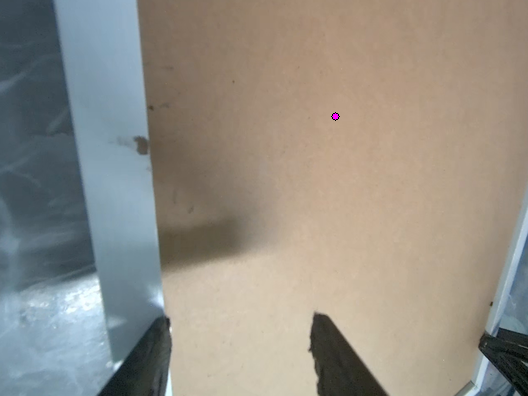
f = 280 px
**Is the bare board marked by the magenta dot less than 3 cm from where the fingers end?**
No.

